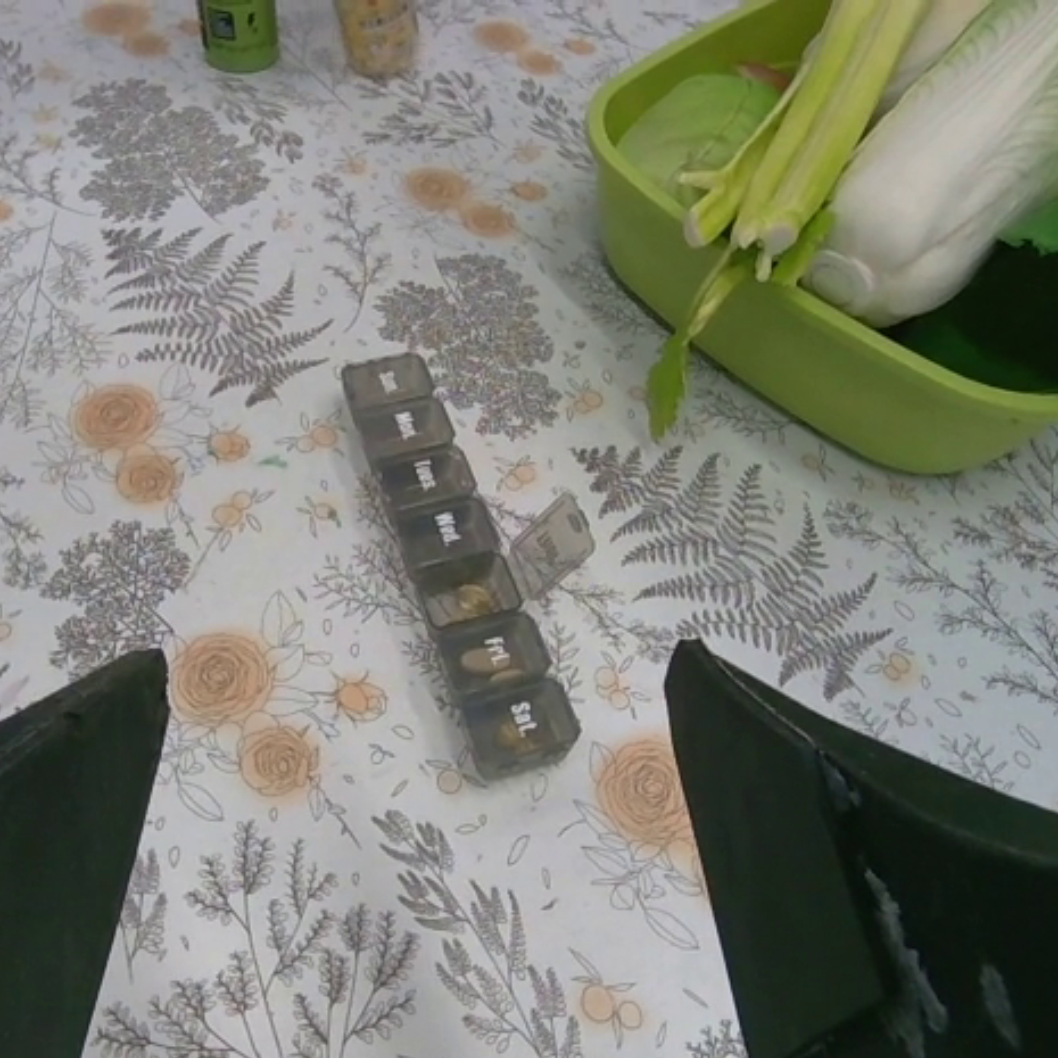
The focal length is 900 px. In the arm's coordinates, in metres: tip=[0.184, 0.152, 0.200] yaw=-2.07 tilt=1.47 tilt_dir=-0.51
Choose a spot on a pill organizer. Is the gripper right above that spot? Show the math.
Pill organizer: pixel (494, 654)
Where the gripper would land: (396, 921)
Offset right in the image ≈ 0.035 m
Offset up in the image ≈ 0.091 m
Image right, in the arm's axes = (cos(yaw), sin(yaw)) = (cos(-2.07), sin(-2.07)) = (-0.479, -0.878)
Image up, in the arm's axes = (-sin(yaw), cos(yaw)) = (0.878, -0.479)
Move = offset right * image right + offset up * image up = 0.035 * (-0.479, -0.878) + 0.091 * (0.878, -0.479) = (0.063, -0.074) m
Goal = tip + move = (0.184, 0.152) + (0.063, -0.074) = (0.247, 0.078) m
Length of the move = sqrt(0.063^2 + (-0.074)^2) = 0.097 m
Lined up (within 0.02 m)? 0.097 >= 0.02, so no
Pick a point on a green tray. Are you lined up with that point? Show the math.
Green tray: pixel (888, 403)
Where the gripper would land: (396, 921)
Offset right in the image ≈ 0.204 m
Offset up in the image ≈ 0.198 m
Image right, in the arm's axes = (cos(yaw), sin(yaw)) = (cos(-2.07), sin(-2.07)) = (-0.479, -0.878)
Image up, in the arm's axes = (-sin(yaw), cos(yaw)) = (0.878, -0.479)
Move = offset right * image right + offset up * image up = 0.204 * (-0.479, -0.878) + 0.198 * (0.878, -0.479) = (0.076, -0.274) m
Goal = tip + move = (0.184, 0.152) + (0.076, -0.274) = (0.260, -0.122) m
Length of the move = sqrt(0.076^2 + (-0.274)^2) = 0.284 m
Lined up (within 0.02 m)? 0.284 >= 0.02, so no
